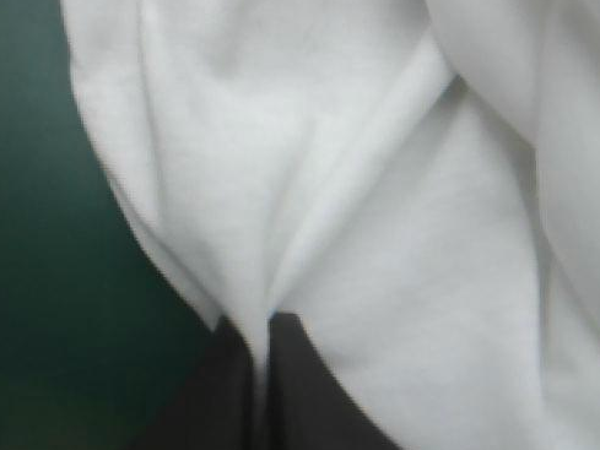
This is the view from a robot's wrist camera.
Measured from the camera, the point at (131, 25) is 11.0cm away.
Measured from the camera, the point at (66, 98) is 11.0cm away.
A string stretched from the point at (131, 25) to the point at (66, 98) would measure 1.8cm.
